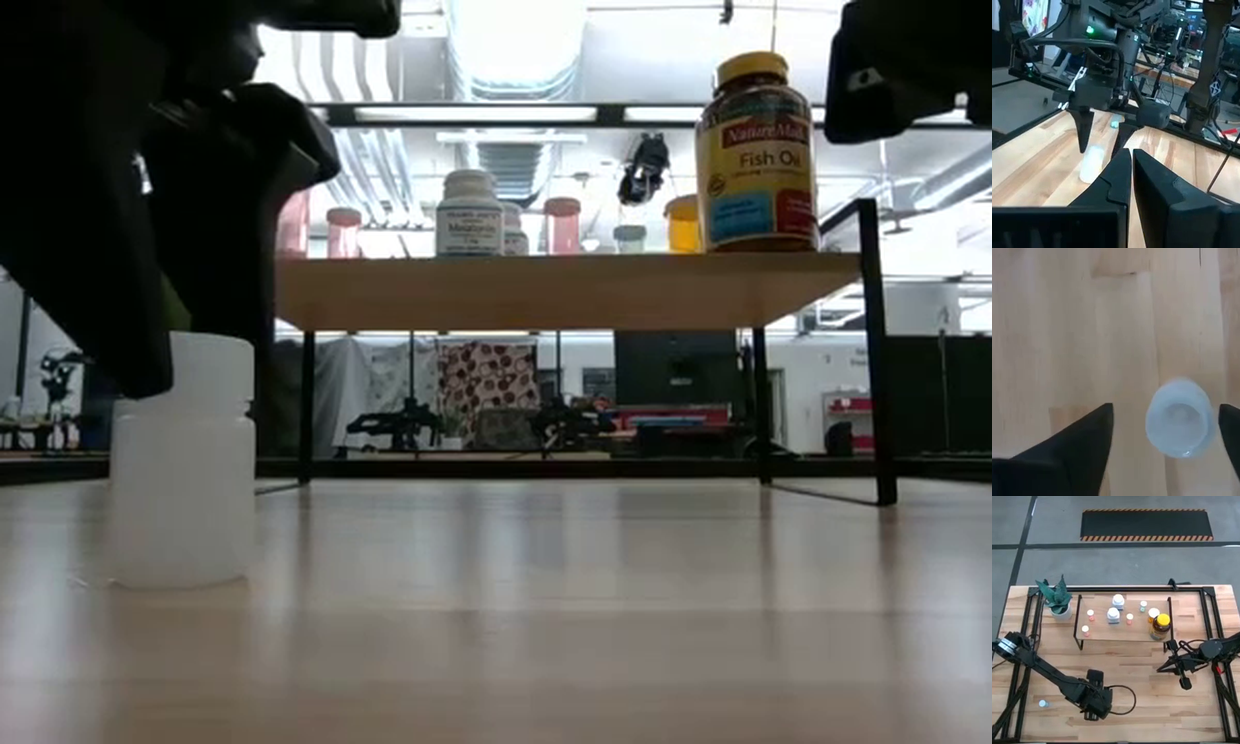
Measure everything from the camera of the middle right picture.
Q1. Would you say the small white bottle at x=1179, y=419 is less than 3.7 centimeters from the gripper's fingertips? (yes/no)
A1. yes

